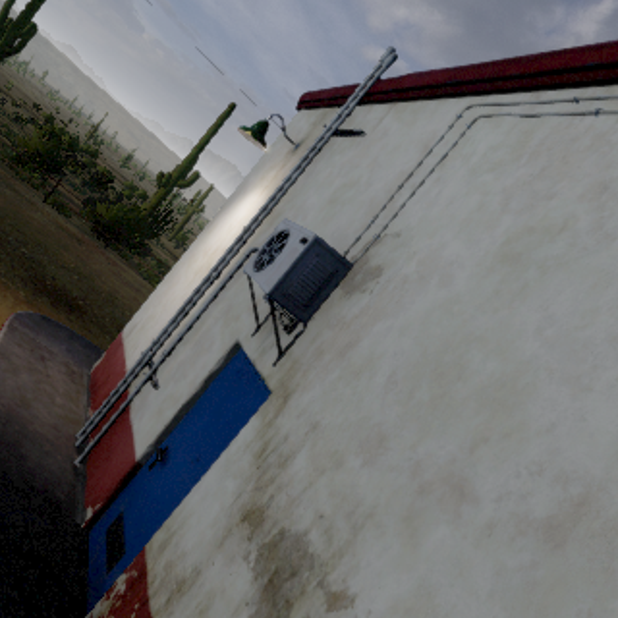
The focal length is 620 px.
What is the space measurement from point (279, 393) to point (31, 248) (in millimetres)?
9790

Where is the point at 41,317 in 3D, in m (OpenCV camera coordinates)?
(-4.15, 0.13, 9.04)

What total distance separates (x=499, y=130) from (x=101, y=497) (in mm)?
4409

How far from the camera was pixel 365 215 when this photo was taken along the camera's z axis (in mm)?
4941

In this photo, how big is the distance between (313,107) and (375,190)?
10.9 ft

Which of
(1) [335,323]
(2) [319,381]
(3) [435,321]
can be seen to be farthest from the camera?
(1) [335,323]

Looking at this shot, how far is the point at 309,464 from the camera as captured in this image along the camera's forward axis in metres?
3.55

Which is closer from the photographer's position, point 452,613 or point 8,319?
point 452,613

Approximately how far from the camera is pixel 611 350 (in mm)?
2621

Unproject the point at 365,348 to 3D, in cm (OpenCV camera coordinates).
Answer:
(31, 22, 383)

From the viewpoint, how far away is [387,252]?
4343mm

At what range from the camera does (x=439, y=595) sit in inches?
98.7

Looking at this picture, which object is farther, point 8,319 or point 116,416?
point 8,319

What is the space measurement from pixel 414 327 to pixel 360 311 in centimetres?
58

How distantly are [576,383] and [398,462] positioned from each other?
86 cm

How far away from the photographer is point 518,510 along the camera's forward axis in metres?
2.49

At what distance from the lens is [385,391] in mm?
3460

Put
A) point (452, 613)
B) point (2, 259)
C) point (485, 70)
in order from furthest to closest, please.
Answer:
point (2, 259) → point (485, 70) → point (452, 613)

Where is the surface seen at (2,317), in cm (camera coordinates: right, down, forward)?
(-427, 12, 804)

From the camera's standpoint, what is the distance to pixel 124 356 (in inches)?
305

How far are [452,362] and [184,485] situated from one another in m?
2.39

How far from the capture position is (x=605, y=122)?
3.48 metres

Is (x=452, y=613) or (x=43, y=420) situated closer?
(x=452, y=613)
